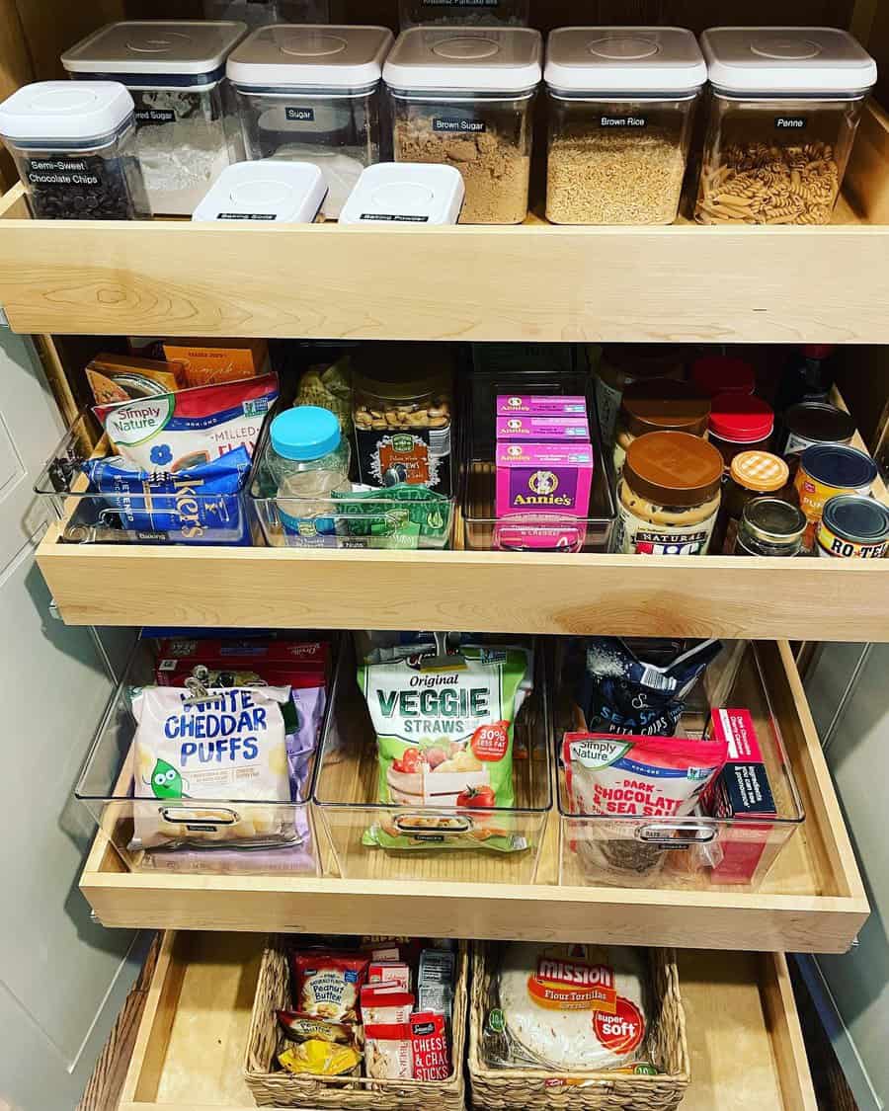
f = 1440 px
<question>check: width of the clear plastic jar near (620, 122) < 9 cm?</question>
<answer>Nope.</answer>
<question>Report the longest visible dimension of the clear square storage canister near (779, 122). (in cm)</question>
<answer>Approx. 17.1 cm.</answer>
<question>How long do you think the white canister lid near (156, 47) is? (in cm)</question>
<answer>Approx. 15.7 cm.</answer>
